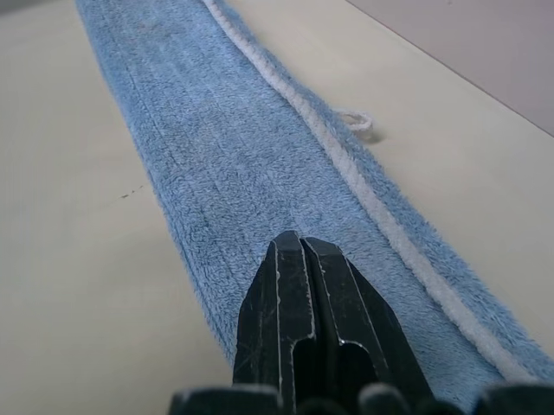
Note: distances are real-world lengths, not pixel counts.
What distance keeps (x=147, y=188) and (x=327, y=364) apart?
11.8cm

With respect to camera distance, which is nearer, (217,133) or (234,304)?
(234,304)

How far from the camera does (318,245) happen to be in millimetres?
83

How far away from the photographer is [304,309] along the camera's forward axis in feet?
0.21

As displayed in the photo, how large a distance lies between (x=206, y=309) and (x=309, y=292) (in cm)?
6.5

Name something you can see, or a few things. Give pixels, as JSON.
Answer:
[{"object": "small white loop tag", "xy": [356, 120]}]

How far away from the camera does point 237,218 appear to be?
135 mm

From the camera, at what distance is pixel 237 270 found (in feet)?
0.41

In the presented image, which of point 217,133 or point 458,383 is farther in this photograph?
point 217,133

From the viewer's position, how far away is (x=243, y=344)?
0.201 ft

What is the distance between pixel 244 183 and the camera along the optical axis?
0.470ft

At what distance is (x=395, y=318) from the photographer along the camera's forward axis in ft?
0.21

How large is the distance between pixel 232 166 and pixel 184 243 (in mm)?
39

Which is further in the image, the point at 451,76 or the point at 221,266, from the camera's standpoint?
the point at 451,76

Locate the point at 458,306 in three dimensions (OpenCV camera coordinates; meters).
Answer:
(0.053, 0.028, 0.097)

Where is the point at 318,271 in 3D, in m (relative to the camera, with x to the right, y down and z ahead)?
(0.010, 0.014, 0.073)

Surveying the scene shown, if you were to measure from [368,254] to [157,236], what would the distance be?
0.08 metres

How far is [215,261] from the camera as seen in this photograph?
0.420 feet
